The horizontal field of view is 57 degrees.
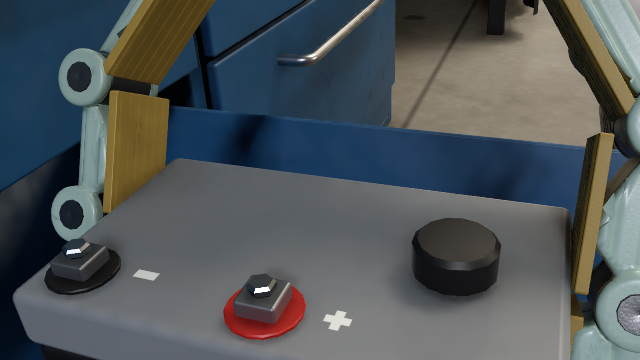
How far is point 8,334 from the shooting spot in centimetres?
43.9

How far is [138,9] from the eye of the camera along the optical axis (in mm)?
205

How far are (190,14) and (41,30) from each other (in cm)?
13.1

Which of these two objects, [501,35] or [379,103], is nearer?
[379,103]

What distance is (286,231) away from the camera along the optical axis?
0.624ft

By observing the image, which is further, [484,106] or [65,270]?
[484,106]

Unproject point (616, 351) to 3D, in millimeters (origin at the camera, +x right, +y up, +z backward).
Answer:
(82, -48, -165)

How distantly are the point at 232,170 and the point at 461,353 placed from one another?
0.12m

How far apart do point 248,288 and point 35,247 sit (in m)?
0.36

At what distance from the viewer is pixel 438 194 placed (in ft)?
0.67

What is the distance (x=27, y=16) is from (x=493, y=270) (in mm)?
264

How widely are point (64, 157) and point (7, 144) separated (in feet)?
0.58

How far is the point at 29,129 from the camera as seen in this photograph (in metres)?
0.31

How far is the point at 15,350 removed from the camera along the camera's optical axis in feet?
1.47

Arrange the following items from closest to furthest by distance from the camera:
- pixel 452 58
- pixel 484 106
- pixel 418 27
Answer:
pixel 484 106
pixel 452 58
pixel 418 27

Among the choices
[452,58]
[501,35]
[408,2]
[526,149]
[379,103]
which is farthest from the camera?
[408,2]

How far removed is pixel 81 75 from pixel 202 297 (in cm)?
10.0

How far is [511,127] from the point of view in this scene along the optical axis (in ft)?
3.58

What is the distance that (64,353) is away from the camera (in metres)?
0.18

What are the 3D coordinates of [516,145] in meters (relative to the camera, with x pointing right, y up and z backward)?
(0.125, 0.022, -0.376)

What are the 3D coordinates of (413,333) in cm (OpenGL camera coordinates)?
(2.3, -3.8, -14.8)

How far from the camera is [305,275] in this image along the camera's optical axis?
0.17 metres

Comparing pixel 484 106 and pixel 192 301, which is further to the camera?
pixel 484 106
